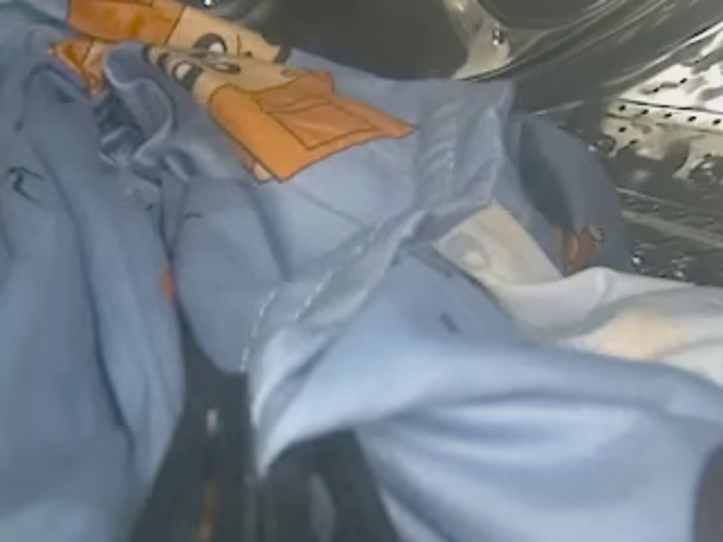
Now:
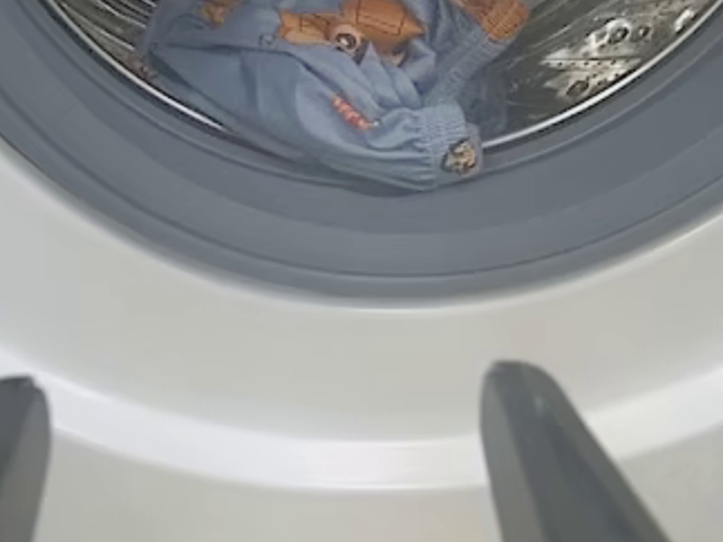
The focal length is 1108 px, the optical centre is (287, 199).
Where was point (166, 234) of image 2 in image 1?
out of view
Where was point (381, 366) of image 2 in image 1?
out of view
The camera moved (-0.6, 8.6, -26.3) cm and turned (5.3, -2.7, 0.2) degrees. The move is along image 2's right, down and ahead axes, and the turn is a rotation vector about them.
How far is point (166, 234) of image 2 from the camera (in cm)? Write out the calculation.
Same point in image 1: out of view, so can't triangulate
Estimated depth ≈ 35.9 cm
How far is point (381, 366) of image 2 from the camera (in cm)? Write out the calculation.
Same point in image 1: out of view, so can't triangulate
Estimated depth ≈ 39.4 cm
